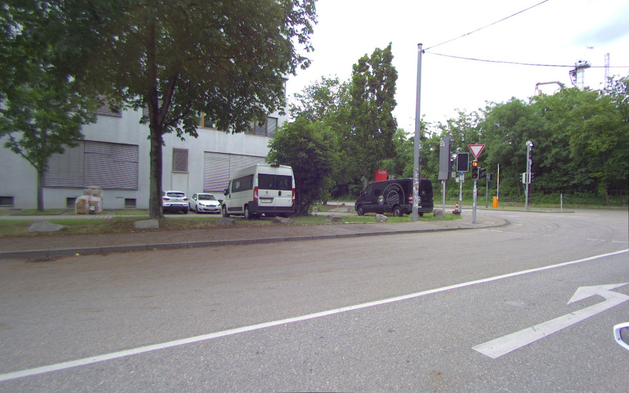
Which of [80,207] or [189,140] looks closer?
[80,207]

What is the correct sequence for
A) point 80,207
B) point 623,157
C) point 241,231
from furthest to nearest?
point 623,157 → point 80,207 → point 241,231

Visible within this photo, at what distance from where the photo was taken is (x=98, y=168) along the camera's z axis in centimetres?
2428

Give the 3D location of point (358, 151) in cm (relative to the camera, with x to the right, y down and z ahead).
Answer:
(356, -391, 2759)

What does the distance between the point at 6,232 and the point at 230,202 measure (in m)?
8.57

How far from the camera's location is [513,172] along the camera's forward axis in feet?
129

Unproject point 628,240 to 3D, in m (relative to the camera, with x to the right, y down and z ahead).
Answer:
(10.18, 1.31, 10.55)

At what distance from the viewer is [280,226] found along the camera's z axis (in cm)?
1217

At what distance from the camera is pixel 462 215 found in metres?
19.9

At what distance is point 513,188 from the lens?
41.1m

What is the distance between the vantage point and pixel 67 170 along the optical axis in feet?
76.6

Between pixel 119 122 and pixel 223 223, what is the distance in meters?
18.5

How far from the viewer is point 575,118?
33.5 meters

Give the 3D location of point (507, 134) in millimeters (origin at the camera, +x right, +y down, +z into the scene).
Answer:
(22479, -7343, 38114)

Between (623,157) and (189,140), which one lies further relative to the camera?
(623,157)

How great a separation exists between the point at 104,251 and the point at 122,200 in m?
20.2

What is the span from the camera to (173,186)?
88.6 feet

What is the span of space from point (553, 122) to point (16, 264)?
43.2 metres

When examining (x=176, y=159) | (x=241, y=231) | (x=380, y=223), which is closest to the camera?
(x=241, y=231)

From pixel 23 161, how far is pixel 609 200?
5005cm

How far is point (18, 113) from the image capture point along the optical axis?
57.6 feet

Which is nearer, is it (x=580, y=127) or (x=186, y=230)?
(x=186, y=230)

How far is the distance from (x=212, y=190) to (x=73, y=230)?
19.1 m
